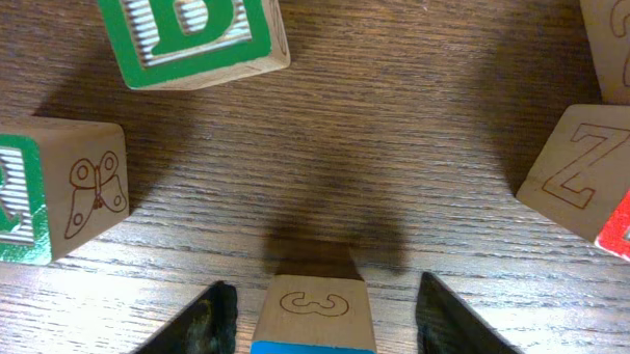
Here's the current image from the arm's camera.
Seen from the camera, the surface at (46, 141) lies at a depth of 7.3 cm.
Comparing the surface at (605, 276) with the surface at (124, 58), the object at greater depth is the surface at (605, 276).
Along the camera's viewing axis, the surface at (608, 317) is 10.5 cm out.
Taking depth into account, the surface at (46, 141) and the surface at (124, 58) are 2.8 cm apart.
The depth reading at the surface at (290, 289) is 9.8 cm.
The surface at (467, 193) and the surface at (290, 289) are 5.9 cm apart.
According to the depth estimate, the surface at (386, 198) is 10.0 cm from the camera.
